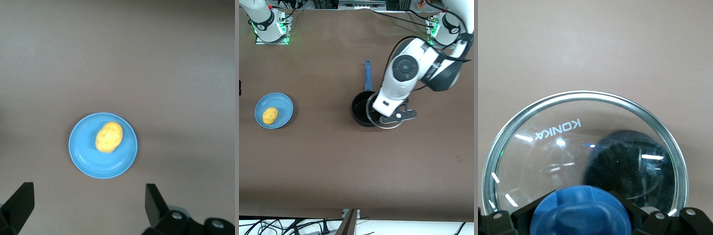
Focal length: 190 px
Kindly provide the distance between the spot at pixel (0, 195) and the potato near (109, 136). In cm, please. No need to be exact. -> Around 41 centimeters.
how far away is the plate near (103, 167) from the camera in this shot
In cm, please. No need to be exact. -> About 57 centimeters.
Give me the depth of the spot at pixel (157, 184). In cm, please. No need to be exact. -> Somewhere near 60 centimeters.
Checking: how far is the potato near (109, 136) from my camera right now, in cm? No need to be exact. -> Its depth is about 51 centimeters.
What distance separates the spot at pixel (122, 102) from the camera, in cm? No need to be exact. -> I'd say 55 centimeters.
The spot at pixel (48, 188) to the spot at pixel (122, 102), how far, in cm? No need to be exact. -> It comes to 36 centimeters.
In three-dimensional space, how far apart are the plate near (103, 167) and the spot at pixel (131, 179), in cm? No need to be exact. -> Estimated: 10 centimeters.
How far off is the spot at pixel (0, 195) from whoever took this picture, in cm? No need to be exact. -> 58 centimeters.
